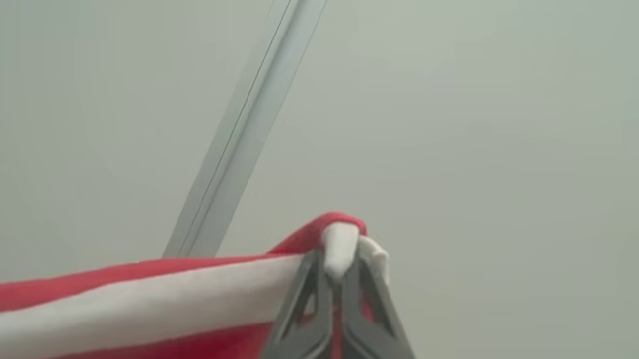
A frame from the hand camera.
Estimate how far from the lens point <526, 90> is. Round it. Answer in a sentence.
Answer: The camera is separated from point <526, 90> by 55 centimeters.
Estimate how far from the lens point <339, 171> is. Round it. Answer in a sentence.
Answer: The camera is separated from point <339, 171> by 56 centimeters.
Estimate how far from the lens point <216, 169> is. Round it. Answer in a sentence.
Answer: The camera is separated from point <216, 169> by 59 centimeters.
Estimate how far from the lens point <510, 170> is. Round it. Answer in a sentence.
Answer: The camera is separated from point <510, 170> by 53 centimeters.
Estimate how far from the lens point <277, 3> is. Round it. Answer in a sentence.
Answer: The camera is separated from point <277, 3> by 63 centimeters.
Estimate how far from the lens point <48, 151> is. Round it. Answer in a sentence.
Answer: The camera is separated from point <48, 151> by 62 centimeters.
